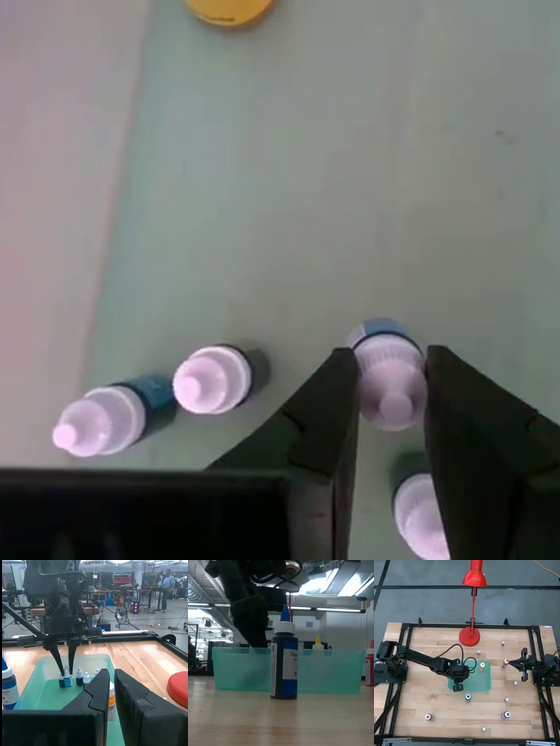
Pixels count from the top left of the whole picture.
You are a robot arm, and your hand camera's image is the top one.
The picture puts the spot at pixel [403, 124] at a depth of 16.7 centimeters.
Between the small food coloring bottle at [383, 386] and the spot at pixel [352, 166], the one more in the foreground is the small food coloring bottle at [383, 386].
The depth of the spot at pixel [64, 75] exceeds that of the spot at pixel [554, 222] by 3.0 centimeters.
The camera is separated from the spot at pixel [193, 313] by 17.2 centimeters.
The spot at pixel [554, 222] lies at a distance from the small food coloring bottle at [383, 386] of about 10.1 centimeters.
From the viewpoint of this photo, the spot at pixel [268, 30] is 17.7 centimeters away.
